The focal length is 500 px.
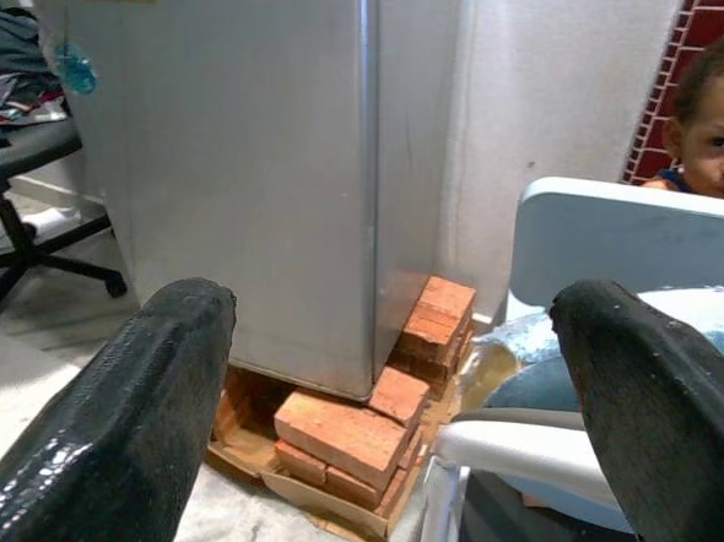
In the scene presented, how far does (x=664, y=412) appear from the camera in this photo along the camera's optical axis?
0.221 feet

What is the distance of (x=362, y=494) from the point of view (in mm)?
783

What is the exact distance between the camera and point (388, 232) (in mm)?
666

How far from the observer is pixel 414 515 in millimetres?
859

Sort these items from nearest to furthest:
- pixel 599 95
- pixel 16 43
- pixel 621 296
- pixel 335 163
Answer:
pixel 621 296 < pixel 335 163 < pixel 599 95 < pixel 16 43

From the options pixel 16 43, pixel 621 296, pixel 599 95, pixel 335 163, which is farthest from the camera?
pixel 16 43

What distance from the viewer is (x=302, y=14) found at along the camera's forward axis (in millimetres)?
476

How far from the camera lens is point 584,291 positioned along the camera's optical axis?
0.095m

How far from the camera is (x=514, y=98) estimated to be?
83.4 centimetres

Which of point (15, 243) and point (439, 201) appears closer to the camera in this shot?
point (439, 201)

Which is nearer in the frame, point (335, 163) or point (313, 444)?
point (335, 163)

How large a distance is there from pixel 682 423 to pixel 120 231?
85.0cm

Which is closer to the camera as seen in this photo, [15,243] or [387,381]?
[387,381]

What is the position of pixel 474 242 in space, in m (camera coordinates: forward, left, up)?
(1.015, -0.229, 0.059)

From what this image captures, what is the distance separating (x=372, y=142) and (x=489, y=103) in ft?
1.337

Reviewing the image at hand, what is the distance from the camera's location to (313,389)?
83.9 centimetres

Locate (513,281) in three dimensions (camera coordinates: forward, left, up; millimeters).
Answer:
(589, -180, -13)

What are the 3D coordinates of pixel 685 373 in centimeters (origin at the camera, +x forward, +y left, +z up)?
(6.7, -4.4, -1.4)

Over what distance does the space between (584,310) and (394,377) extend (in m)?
0.771

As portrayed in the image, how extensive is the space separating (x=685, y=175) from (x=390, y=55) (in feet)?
1.381

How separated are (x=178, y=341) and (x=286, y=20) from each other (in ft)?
1.608

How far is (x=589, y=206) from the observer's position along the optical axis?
0.502 m

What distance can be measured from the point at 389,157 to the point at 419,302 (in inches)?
17.24
